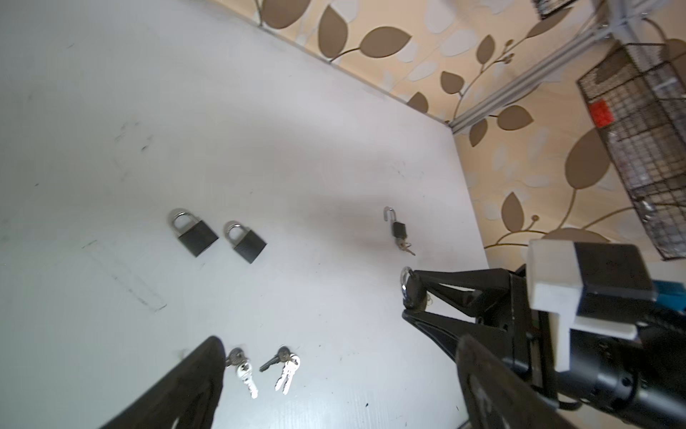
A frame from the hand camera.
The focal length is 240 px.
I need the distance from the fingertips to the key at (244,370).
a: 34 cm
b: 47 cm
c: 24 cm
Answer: c: 24 cm
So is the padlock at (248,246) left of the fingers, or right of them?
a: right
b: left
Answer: b: left
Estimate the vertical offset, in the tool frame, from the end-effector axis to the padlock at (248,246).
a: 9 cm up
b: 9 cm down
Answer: b: 9 cm down
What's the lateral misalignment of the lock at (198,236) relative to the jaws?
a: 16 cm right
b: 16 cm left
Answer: b: 16 cm left
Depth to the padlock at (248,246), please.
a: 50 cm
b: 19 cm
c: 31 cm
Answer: c: 31 cm
